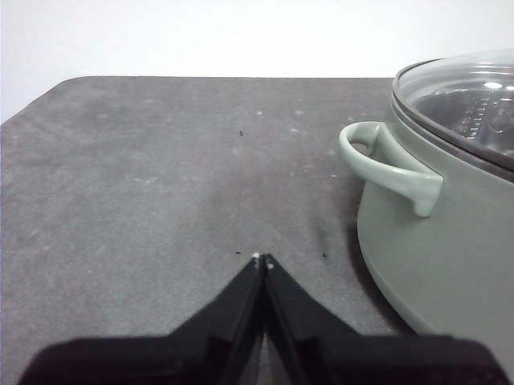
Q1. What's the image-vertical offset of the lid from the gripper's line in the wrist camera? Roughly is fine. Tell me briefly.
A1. Looks like 4 centimetres up.

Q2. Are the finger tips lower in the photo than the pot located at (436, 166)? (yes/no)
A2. Yes.

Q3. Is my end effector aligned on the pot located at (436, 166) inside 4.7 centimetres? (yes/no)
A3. No

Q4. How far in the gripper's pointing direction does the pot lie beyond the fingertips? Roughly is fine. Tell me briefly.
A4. That'd be 7 centimetres.

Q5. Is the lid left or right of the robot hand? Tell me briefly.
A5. Right, I think.

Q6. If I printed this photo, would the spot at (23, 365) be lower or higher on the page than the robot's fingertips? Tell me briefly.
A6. The spot at (23, 365) is lower in the photo.

